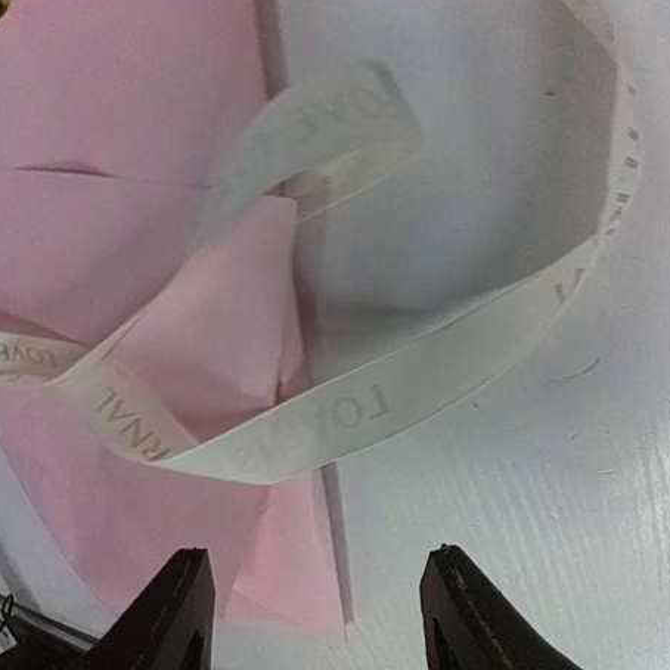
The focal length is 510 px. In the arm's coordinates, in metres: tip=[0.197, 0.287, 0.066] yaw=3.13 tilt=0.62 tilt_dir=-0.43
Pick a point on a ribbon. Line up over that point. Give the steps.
Ribbon: pixel (356, 405)
Going straight down, the gripper lands at: (445, 440)
Error right in the image ≈ -0.026 m
Error up in the image ≈ 0.011 m
Image right, in the arm's axes = (cos(yaw), sin(yaw)) = (cos(3.13), sin(3.13)) = (-1.000, 0.012)
Image up, in the arm's axes = (-sin(yaw), cos(yaw)) = (-0.012, -1.000)
Move = error right · image right + error up · image up = -0.026 · (-1.000, 0.012) + 0.011 · (-0.012, -1.000) = (0.026, -0.011) m
Target = tip + move = (0.197, 0.287) + (0.026, -0.011) = (0.223, 0.276) m
Distance to move = √(0.026² + (-0.011)²) = 0.028 m
Lined up before moving (within 0.02 m)? 0.028 ≥ 0.02, so no
